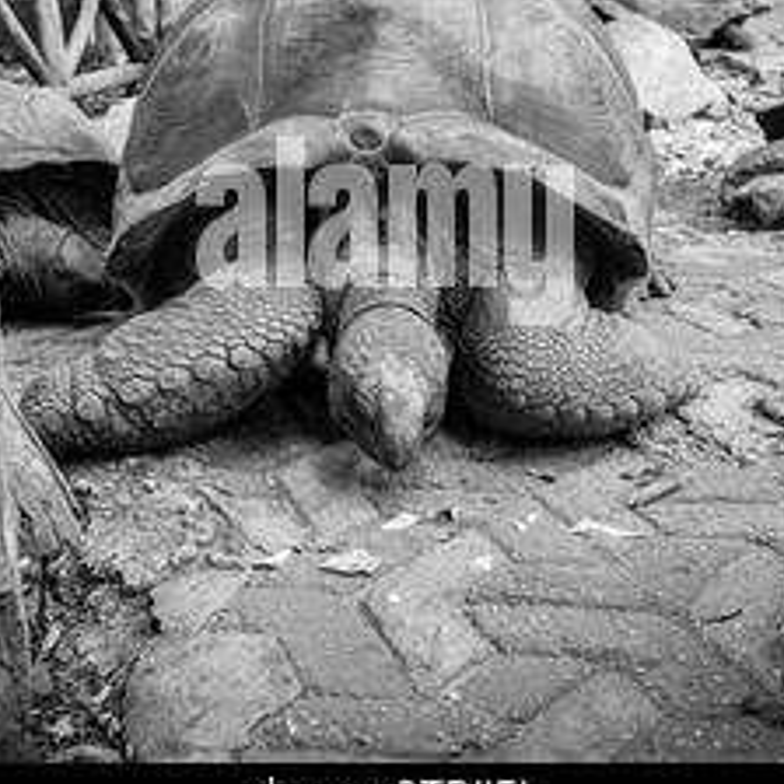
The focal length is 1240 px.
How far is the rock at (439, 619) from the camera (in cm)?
207.8
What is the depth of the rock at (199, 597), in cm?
211.5
